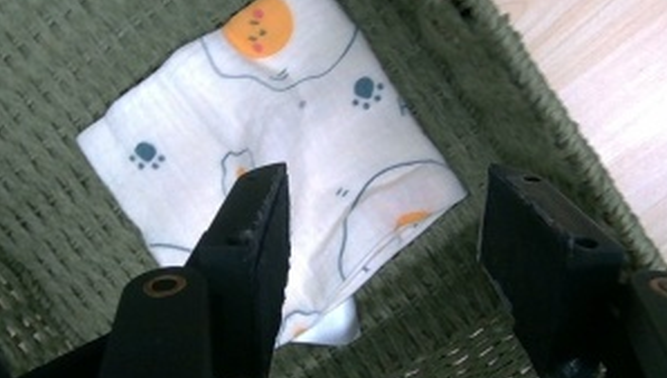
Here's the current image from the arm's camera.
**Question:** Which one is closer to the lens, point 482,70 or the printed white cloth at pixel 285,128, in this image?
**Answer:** Point 482,70

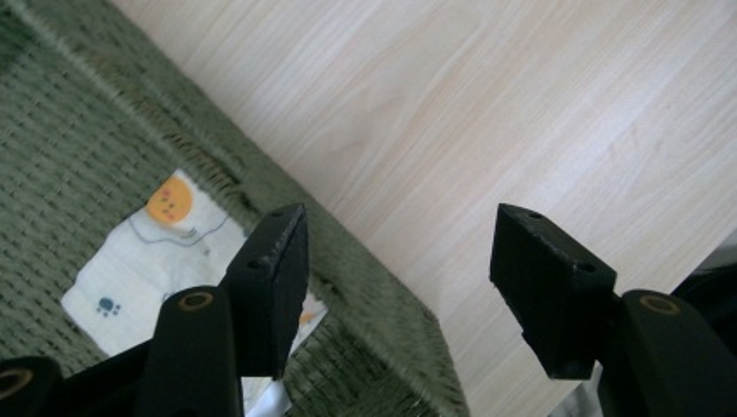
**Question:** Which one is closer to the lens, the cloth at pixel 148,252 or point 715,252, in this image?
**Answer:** The cloth at pixel 148,252

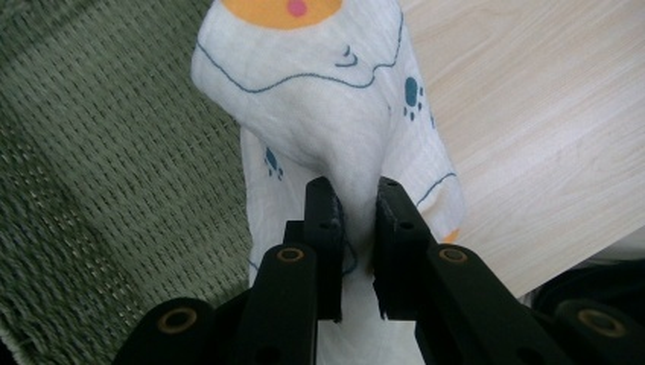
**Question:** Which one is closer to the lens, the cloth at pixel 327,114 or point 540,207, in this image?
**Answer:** The cloth at pixel 327,114

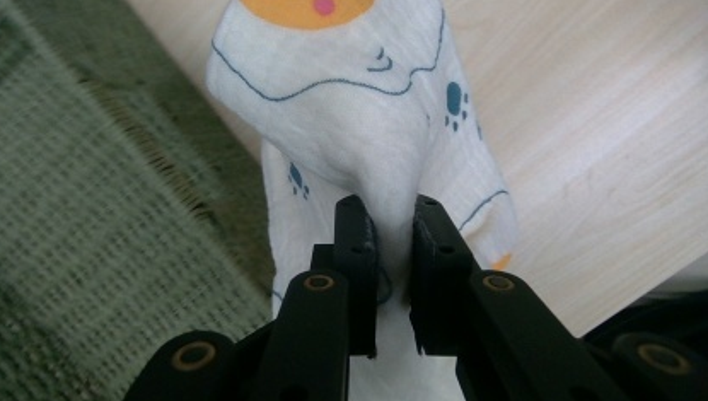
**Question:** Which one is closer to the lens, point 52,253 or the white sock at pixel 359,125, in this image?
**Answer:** The white sock at pixel 359,125

